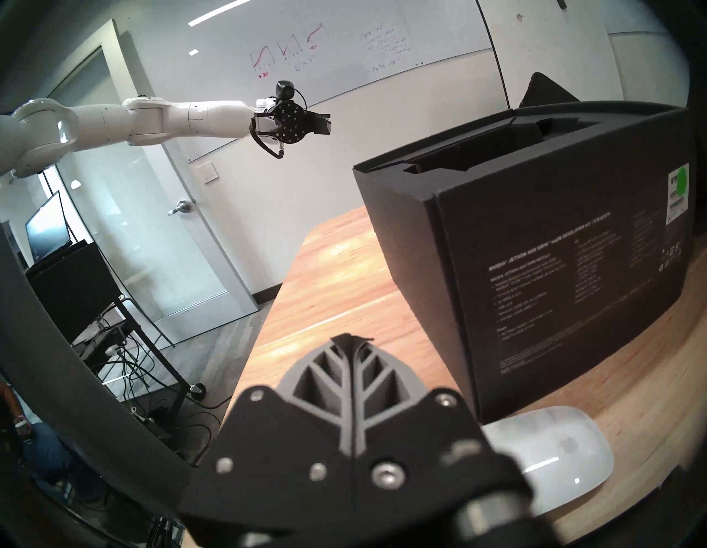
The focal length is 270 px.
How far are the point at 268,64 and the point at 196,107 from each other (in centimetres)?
152.1

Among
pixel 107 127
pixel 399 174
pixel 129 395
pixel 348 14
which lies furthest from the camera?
pixel 348 14

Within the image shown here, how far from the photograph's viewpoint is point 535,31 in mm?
1298

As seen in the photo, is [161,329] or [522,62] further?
[161,329]

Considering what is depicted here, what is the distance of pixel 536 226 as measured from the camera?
10.4 centimetres

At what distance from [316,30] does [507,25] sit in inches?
48.65

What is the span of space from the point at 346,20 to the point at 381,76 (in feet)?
1.479

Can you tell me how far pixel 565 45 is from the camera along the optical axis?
1.323 metres

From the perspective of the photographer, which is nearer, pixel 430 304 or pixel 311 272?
pixel 430 304

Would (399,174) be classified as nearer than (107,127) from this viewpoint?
Yes

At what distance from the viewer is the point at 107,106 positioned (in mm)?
433

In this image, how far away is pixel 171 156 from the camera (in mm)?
1692

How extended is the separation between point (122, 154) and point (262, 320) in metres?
1.640

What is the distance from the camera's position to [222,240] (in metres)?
2.082

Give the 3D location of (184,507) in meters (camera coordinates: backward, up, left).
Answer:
(-0.041, -0.046, 0.033)

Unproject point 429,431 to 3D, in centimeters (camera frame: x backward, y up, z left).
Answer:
(-6.2, -3.8, -1.8)

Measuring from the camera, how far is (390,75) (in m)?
1.701

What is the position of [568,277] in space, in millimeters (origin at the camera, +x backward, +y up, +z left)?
(-118, -2, -103)

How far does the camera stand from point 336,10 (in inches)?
58.85

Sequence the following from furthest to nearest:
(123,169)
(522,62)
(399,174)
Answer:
1. (123,169)
2. (522,62)
3. (399,174)

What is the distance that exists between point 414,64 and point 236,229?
5.819 ft

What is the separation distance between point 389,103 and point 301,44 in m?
0.726

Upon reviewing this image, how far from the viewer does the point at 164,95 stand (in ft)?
5.343
